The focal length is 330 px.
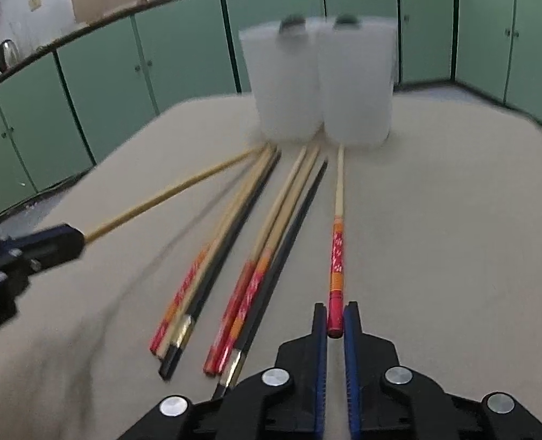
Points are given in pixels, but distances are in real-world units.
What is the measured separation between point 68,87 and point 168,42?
56.6cm

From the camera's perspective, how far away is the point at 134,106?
1.517 m

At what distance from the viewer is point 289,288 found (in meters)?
0.198

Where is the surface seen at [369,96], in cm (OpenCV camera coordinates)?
(8.6, -11.4, 27.7)

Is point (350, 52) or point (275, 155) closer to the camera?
point (350, 52)

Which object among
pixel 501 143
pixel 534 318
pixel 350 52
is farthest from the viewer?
pixel 501 143

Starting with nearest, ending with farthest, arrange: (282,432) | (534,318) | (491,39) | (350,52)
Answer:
(282,432) → (534,318) → (350,52) → (491,39)

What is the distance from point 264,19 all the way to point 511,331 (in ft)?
5.369

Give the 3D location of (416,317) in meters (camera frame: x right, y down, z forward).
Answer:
(0.078, 0.054, 0.162)

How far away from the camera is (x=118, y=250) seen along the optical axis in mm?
262

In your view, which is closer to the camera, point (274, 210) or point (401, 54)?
point (274, 210)

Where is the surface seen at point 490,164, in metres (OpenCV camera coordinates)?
(0.202, -0.055, 0.257)

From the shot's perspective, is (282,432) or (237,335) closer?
(282,432)

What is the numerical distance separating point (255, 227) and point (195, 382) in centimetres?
12.5

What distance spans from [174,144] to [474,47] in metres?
1.935

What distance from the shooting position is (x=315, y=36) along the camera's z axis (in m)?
0.261

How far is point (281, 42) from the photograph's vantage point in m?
0.273

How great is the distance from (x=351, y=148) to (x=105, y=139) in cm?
162.9

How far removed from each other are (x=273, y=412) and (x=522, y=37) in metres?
1.884

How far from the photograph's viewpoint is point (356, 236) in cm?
22.0

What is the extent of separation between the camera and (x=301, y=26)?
0.867 feet

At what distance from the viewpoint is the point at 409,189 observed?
0.822 feet

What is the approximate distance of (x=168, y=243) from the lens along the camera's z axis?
0.837ft
